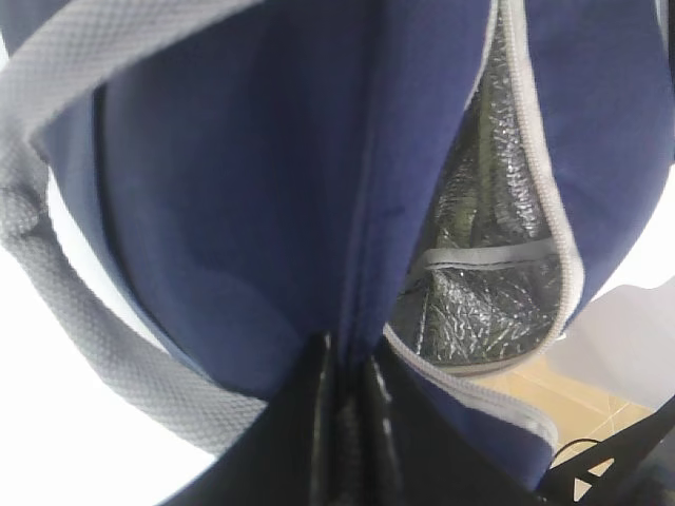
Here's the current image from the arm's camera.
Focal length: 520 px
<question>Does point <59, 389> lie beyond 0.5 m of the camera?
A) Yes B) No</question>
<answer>B</answer>
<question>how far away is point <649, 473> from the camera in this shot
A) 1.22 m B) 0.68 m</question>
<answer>B</answer>
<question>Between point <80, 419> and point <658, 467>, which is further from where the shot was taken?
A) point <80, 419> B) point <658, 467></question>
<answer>B</answer>
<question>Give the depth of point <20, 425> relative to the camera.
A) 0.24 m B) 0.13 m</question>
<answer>A</answer>
